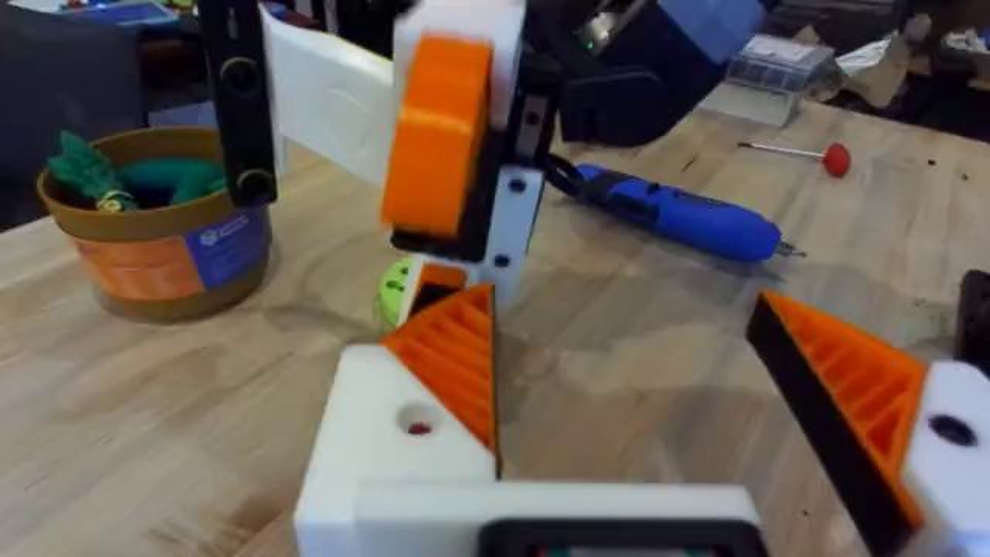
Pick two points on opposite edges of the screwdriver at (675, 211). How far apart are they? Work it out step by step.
Actual size: about 4.2 cm
Opposite edges: (668, 235), (682, 191)
Size in pixels = sqrt((682 - 668)^2 + (235 - 191)^2) = 46 px
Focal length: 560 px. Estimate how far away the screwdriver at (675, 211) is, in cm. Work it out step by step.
Depth = focal length * actual size / size in pixels = 560 * 4.2 / 46 = 51.1 cm
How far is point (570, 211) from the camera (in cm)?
56.4
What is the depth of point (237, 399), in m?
0.360
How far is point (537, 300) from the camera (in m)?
0.452
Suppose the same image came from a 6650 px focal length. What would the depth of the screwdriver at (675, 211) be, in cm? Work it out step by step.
Depth = focal length * actual size / size in pixels = 6650 * 4.2 / 46 = 607.2 cm
